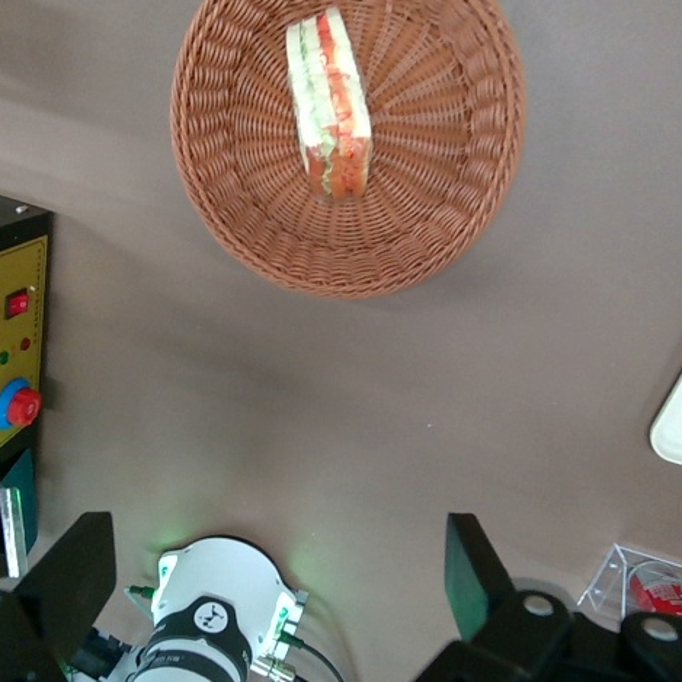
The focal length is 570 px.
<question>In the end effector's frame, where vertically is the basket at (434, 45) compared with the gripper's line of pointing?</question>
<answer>24.5 cm up</answer>
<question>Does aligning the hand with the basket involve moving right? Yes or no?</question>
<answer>yes</answer>
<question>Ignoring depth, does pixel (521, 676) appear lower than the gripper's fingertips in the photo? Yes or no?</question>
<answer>yes</answer>
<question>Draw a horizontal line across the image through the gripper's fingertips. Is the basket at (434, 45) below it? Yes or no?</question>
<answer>no</answer>
